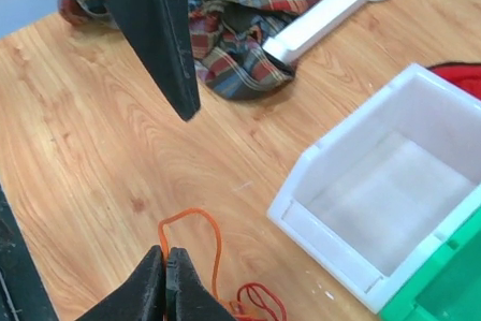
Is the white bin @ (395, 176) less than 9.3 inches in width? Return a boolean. true
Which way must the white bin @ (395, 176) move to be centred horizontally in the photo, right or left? left
